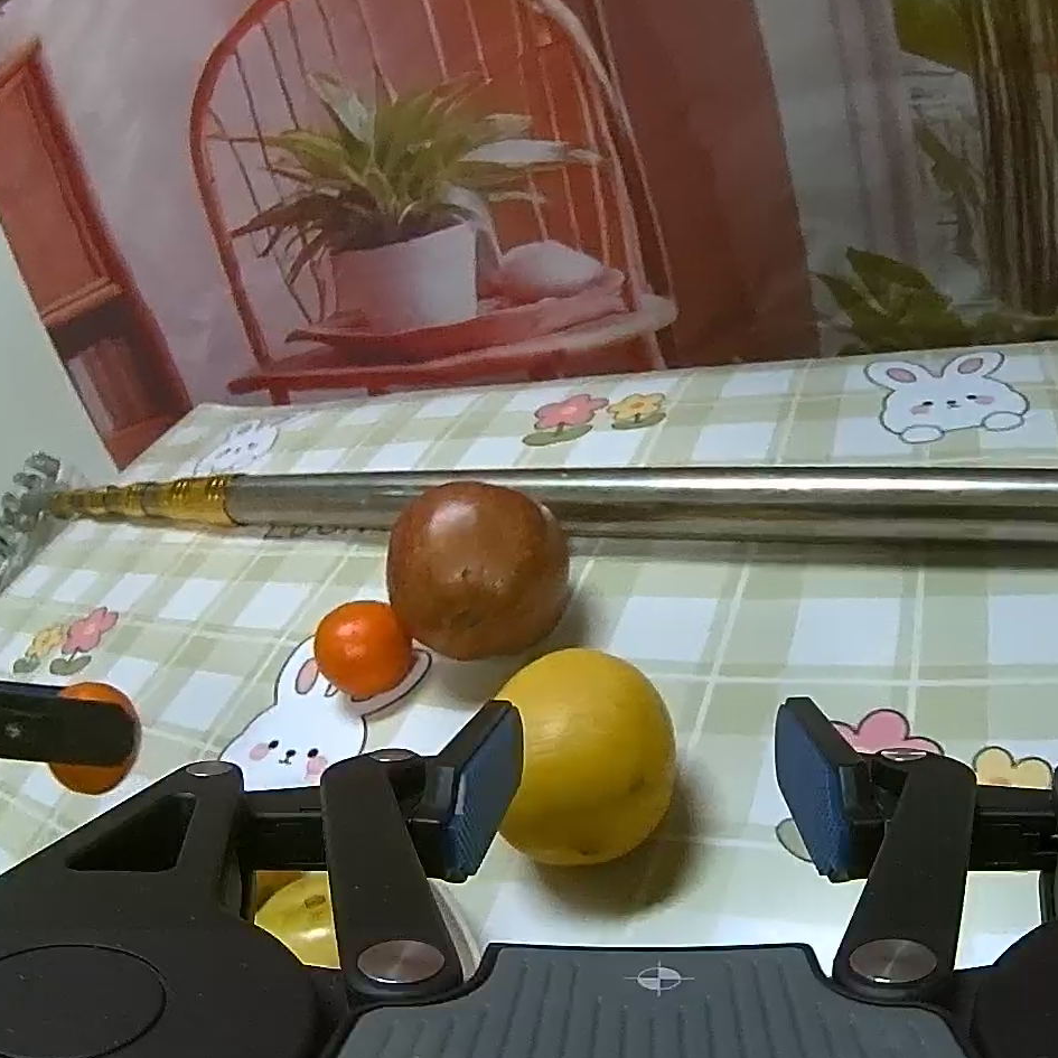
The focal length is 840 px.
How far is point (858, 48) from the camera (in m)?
0.492
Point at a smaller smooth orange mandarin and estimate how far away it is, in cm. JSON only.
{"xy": [361, 639], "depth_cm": 28.7}
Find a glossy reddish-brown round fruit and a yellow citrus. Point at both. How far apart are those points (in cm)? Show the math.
Glossy reddish-brown round fruit: pixel (478, 559), depth ≈ 27.6 cm
Yellow citrus: pixel (597, 786), depth ≈ 19.8 cm
Offset across the image ≈ 6.9 cm
Depth offset = 27.6 - 19.8 = 7.8 cm
Total distance = √(offset across the image² + depth offset²) = √(6.9² + 7.8²) = 10.4 cm
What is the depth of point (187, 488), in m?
0.445
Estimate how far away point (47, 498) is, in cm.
53.9
